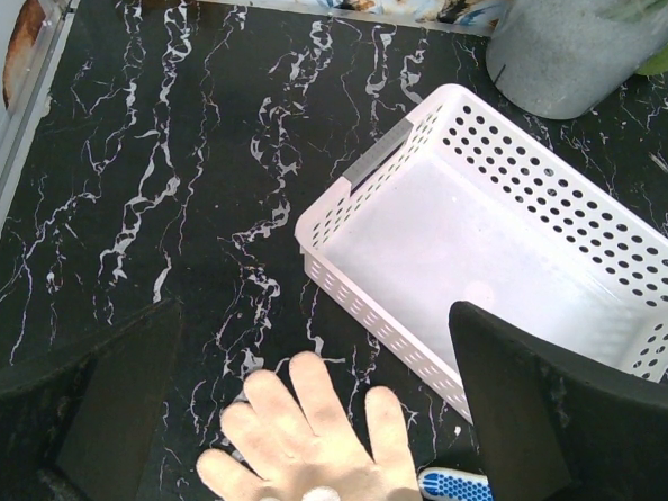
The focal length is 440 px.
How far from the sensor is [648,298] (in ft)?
1.32

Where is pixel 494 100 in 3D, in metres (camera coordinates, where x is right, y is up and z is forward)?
(0.179, 0.168, 0.500)

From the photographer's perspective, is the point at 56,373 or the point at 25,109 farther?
the point at 25,109

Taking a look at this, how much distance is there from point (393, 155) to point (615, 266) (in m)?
0.22

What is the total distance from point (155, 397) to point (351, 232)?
0.984 ft

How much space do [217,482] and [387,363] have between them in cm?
16.4

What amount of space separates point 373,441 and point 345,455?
0.03 m

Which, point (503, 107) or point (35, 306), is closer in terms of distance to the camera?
point (35, 306)

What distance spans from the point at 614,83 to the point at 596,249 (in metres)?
0.18

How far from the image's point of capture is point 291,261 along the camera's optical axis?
40.1 centimetres

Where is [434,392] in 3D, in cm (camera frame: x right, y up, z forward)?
(8.5, -12.0, 37.5)

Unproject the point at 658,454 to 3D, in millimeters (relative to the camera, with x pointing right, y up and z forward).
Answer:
(43, -27, 60)

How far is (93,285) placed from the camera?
37.0 cm

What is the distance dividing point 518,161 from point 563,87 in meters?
0.12

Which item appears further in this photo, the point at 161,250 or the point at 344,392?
the point at 161,250

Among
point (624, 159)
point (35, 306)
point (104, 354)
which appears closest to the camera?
point (104, 354)

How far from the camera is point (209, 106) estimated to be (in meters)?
0.45

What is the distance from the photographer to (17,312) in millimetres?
354

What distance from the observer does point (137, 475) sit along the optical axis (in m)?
0.11

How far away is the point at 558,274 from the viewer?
426 millimetres

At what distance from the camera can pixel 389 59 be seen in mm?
503

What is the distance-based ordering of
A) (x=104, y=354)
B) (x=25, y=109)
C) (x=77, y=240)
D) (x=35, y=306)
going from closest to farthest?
(x=104, y=354), (x=35, y=306), (x=77, y=240), (x=25, y=109)

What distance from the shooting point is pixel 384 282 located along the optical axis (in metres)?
0.40
